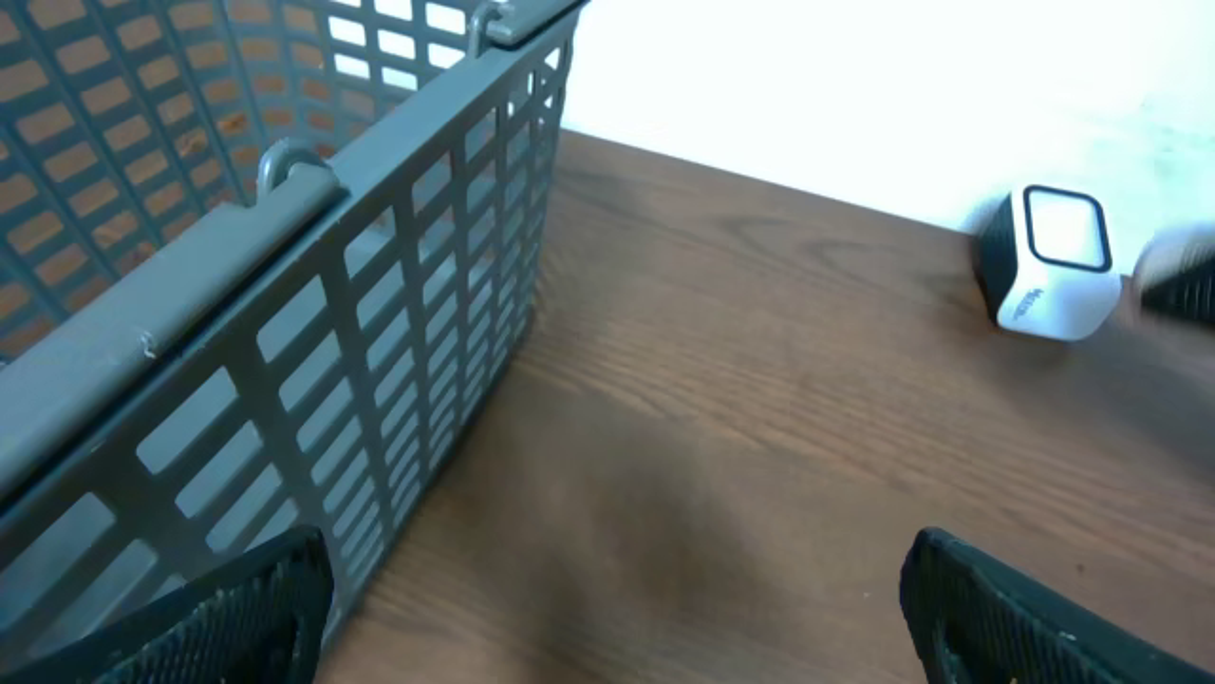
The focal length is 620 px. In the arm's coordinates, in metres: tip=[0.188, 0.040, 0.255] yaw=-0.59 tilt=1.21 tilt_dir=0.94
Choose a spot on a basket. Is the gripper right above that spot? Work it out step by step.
Basket: at (242, 401)
Where the gripper would land: below the image
Offset right in the image ≈ -0.087 m
Offset up in the image ≈ 0.053 m
Image right, in the arm's axes = (cos(yaw), sin(yaw)) = (cos(-0.59), sin(-0.59)) = (0.831, -0.556)
Image up, in the arm's axes = (-sin(yaw), cos(yaw)) = (0.556, 0.831)
Move = offset right × image right + offset up × image up = -0.087 × (0.831, -0.556) + 0.053 × (0.556, 0.831) = (-0.043, 0.092) m
Goal = tip + move = (0.188, 0.040) + (-0.043, 0.092) = (0.145, 0.132) m
Distance to move = √((-0.043)² + 0.092²) = 0.102 m
Lined up (within 0.02 m)? 0.102 ≥ 0.02, so no
